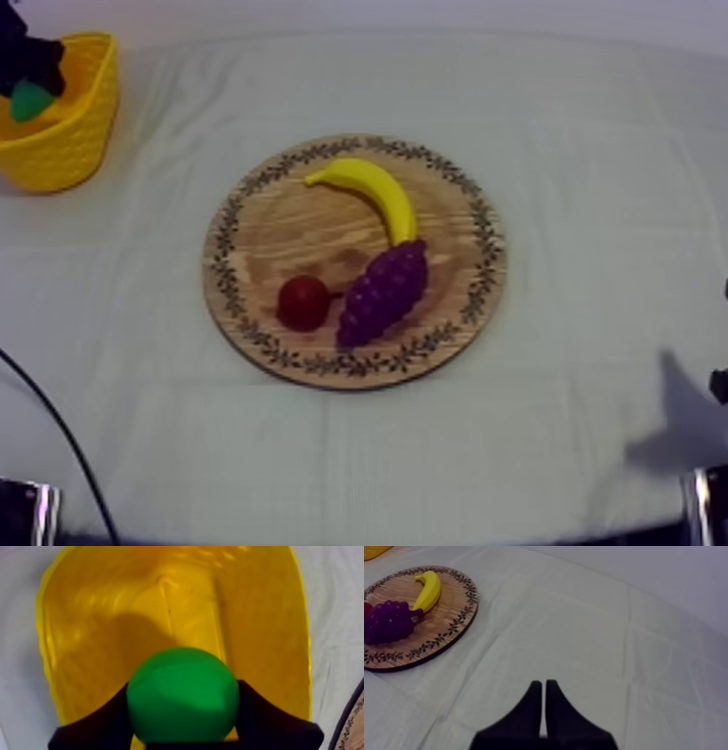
What is the depth value of the spot at pixel <117, 631> (cm)? A rough figure will do.
22 cm

is the camera less than 10 cm away from the spot at pixel <203, 559>
Yes or no?
no

does the pear seen at <183, 695> sit further than 20 cm away from the lens
Yes or no?
no

Now determine: the spot at pixel <288, 621> or the spot at pixel <15, 575>, which is farther from the camera?
the spot at pixel <15, 575>

Out of the spot at pixel <352, 607> and the spot at pixel <275, 653>, which one is the farther away?
the spot at pixel <352, 607>

